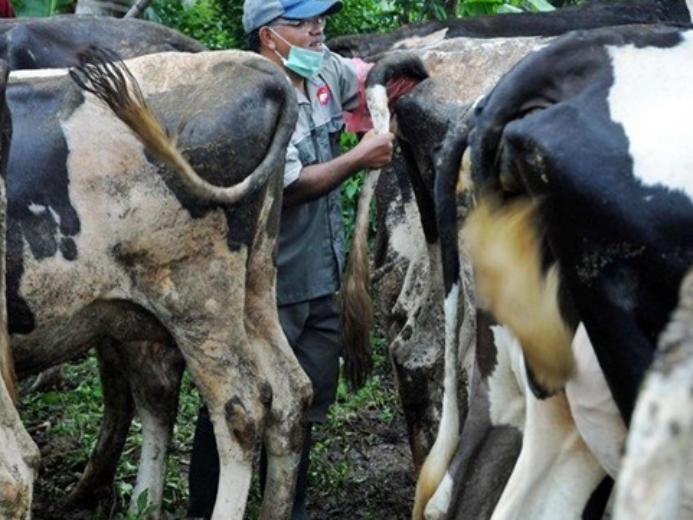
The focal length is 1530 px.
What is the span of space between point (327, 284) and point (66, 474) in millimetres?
1620

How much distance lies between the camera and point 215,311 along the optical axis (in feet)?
19.8

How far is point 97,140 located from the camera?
19.0ft

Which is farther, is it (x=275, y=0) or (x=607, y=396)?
(x=275, y=0)

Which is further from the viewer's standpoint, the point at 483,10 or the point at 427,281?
the point at 483,10

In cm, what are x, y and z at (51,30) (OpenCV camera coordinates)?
(-154, -119, 798)

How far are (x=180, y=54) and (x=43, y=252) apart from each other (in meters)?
1.13

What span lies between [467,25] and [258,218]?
7.36ft

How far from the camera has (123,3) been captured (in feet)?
34.4

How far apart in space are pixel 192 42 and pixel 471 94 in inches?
88.9

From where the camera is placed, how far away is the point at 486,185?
12.7 ft

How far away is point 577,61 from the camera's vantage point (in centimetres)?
380

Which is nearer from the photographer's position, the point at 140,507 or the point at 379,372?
the point at 140,507

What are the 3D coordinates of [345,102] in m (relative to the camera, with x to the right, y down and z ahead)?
(-0.01, -0.70, 6.87)

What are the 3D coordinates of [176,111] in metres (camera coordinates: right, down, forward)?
(-0.67, -0.58, 6.01)

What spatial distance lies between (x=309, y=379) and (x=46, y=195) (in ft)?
4.79

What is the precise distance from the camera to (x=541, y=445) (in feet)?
13.7

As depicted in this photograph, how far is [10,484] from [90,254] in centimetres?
97

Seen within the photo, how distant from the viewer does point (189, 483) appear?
6.74m

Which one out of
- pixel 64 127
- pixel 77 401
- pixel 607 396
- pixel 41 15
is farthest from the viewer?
pixel 41 15

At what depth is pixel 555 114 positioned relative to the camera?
144 inches

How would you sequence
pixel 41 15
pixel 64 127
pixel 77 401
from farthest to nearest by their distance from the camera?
pixel 41 15 → pixel 77 401 → pixel 64 127

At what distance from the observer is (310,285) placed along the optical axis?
6718 mm
